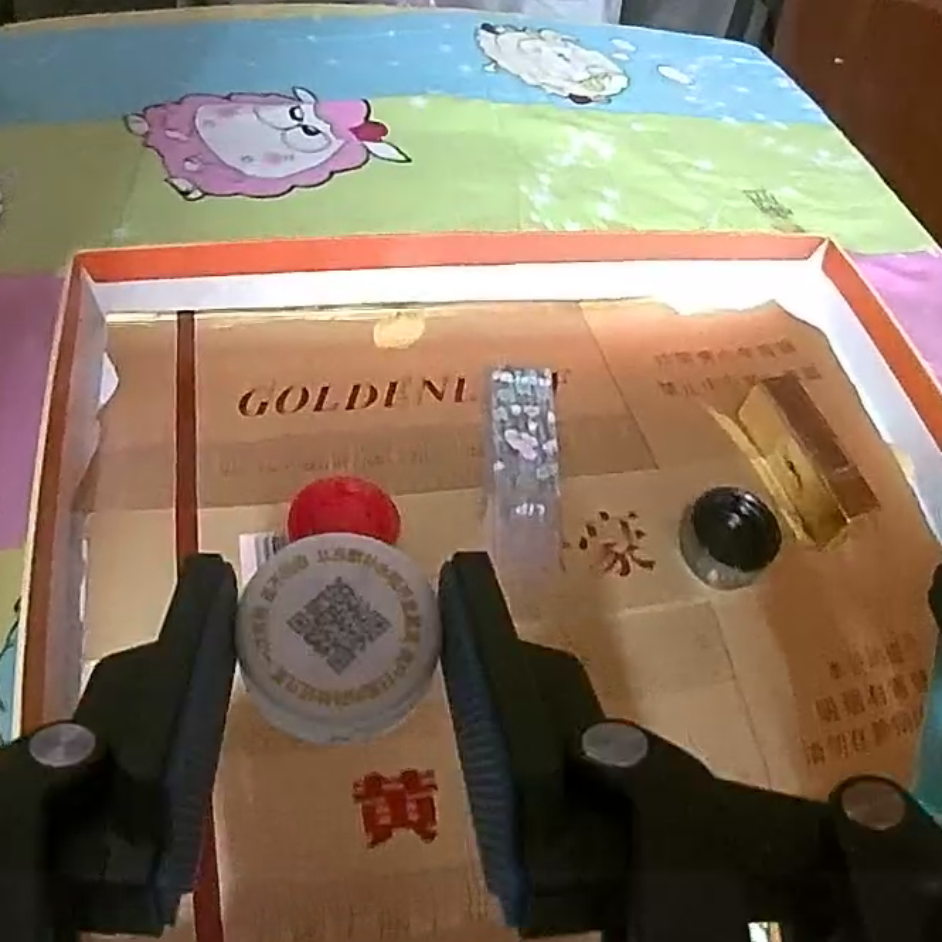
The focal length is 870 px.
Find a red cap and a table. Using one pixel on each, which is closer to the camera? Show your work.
Red cap: at (343, 509), depth: about 23.5 cm
Table: at (466, 172), depth: about 39.4 cm
Depths: 23.5 < 39.4
Closer to the camera: red cap
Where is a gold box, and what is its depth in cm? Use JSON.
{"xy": [803, 478], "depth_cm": 25.1}
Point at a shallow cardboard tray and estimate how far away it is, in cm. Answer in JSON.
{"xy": [891, 340], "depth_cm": 28.4}
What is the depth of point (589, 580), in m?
0.236
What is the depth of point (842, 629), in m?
0.226
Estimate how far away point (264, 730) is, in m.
0.203
